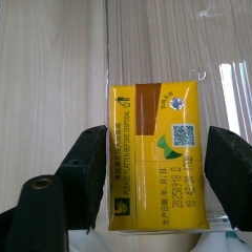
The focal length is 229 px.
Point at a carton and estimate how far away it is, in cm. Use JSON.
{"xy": [153, 158], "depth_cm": 8.2}
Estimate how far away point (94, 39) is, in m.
0.246
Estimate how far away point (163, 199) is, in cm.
7.7
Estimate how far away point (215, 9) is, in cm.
24.4
